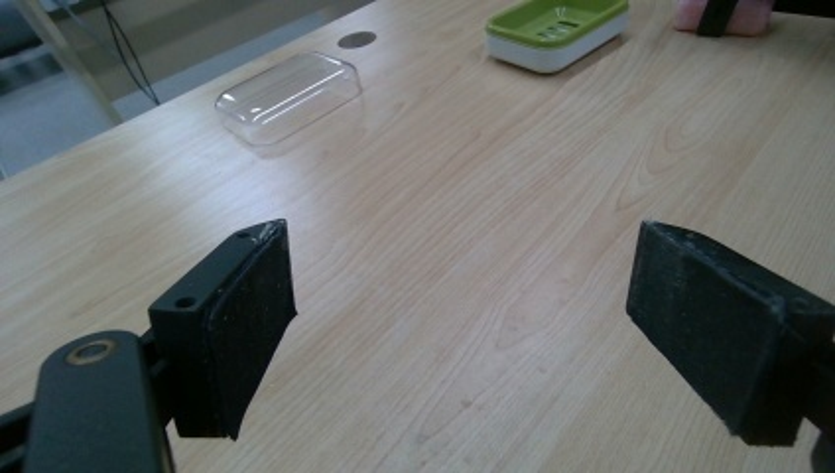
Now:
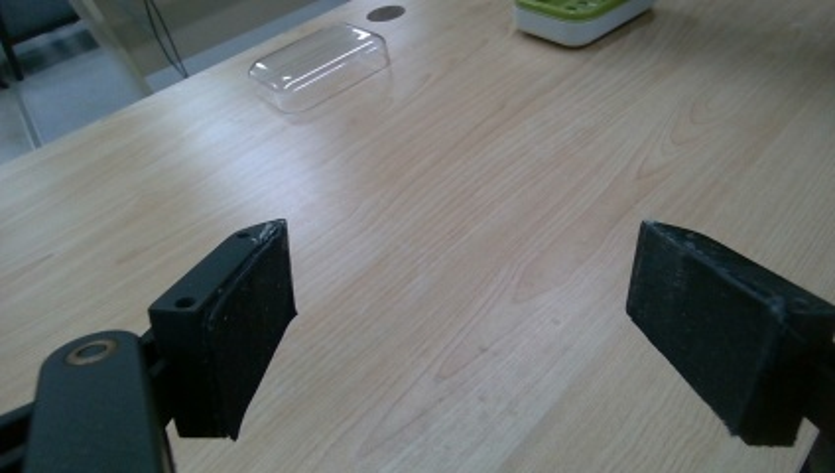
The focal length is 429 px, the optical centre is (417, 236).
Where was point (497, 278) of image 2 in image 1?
[478, 323]
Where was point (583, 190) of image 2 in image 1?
[563, 224]
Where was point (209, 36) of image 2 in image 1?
[179, 59]
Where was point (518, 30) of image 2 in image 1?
[490, 57]
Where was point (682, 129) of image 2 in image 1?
[658, 157]
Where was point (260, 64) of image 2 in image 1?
[228, 95]
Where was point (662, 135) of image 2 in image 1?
[639, 163]
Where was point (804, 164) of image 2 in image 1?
[778, 192]
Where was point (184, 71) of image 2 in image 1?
[154, 97]
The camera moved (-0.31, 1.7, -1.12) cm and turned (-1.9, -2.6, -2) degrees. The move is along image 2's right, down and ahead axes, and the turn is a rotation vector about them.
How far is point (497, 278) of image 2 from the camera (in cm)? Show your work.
Same point in image 1: (478, 323)
Lens distortion: small
With the camera's turn undone = (478, 323) rotated by (1.9, 2.6, 2) degrees = (495, 311)
Disparity in y = 311 - 278 = 33 px
Pixels from centre = 311 - 236 = 75 px
Depth = (focal length × move down - pixels from centre × move ahead) / disparity = (429 × 1.7 - 75 × (-1.12)) / 33 = (729.3 - (-84)) / 33 = 813.3 / 33 = 24.6 cm
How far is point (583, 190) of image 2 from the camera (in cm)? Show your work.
Same point in image 1: (563, 224)
Lens distortion: small
With the camera's turn undone = (563, 224) rotated by (1.9, 2.6, 2) degrees = (586, 215)
Disparity in y = 215 - 190 = 25 px
Pixels from centre = 215 - 236 = -21 px
Depth = (focal length × move down - pixels from centre × move ahead) / disparity = (429 × 1.7 - (-21) × (-1.12)) / 25 = (729.3 - 23.52) / 25 = 705.78 / 25 = 28.2 cm
